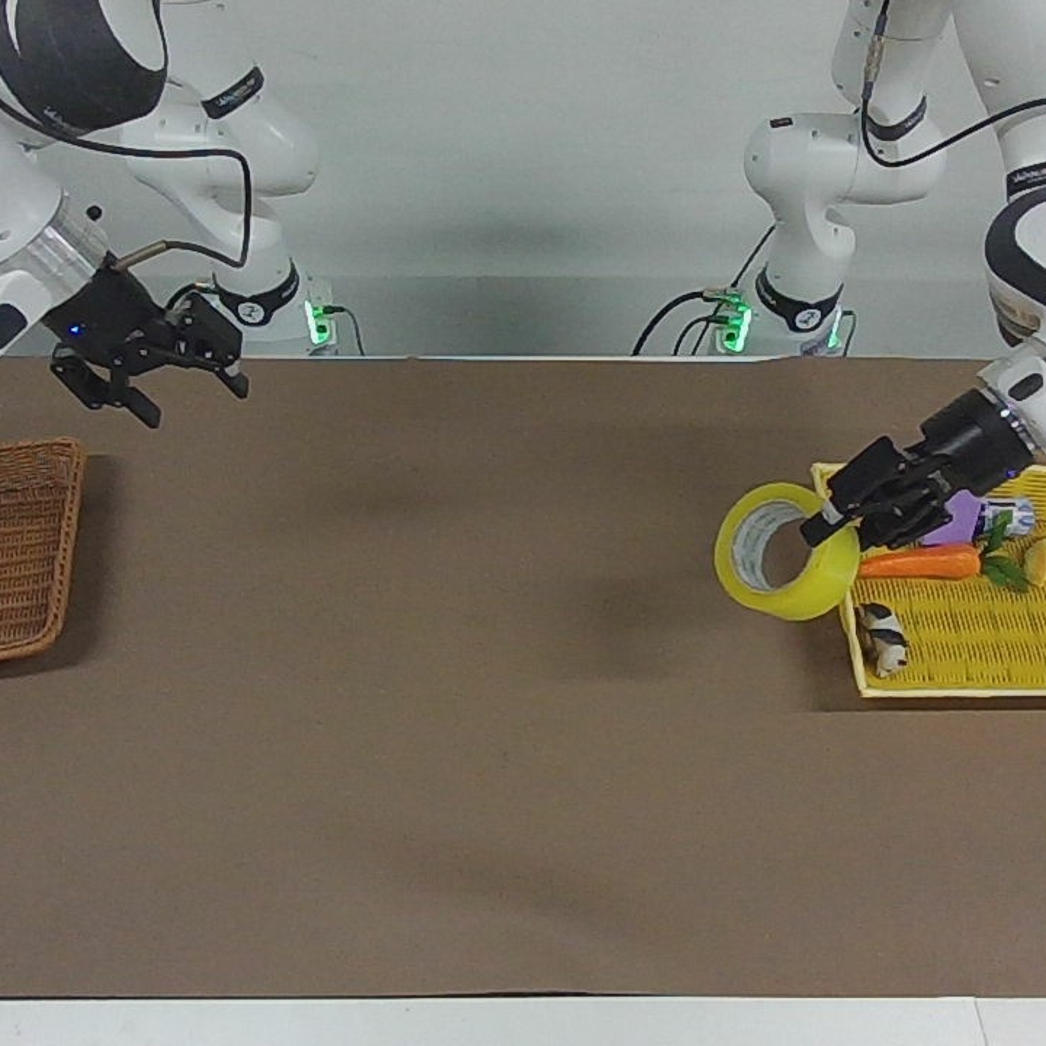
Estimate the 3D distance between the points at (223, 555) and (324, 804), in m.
0.331
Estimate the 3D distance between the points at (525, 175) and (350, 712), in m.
1.193
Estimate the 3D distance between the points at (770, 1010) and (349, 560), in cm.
62.5
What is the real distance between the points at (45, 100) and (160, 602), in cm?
57.2
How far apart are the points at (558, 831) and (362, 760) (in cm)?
20.9
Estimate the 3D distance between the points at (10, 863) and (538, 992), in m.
0.506
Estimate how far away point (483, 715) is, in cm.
93.3
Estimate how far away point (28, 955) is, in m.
0.795
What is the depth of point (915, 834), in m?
0.864
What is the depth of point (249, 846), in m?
0.851
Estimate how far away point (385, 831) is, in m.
0.860
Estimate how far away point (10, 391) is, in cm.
120.3
